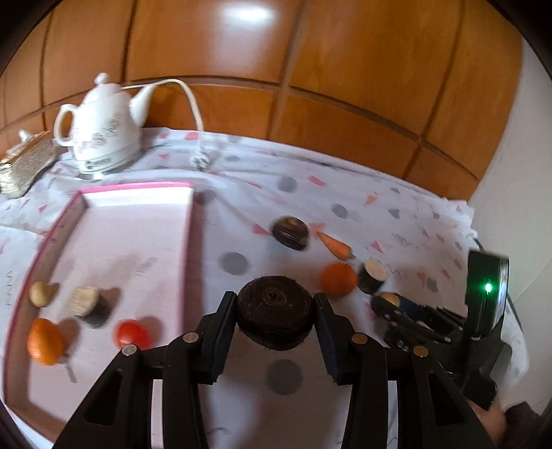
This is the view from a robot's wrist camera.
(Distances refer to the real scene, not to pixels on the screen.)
Between pixel [388, 115] and pixel [256, 283], how far is it?
Answer: Approximately 51.0 cm.
Compute the depth of pixel [163, 155] in camera coordinates.
Answer: That's 35.4 cm.
Tell me the distance from the viewpoint to pixel [363, 323].
Answer: 20.0 cm or so.
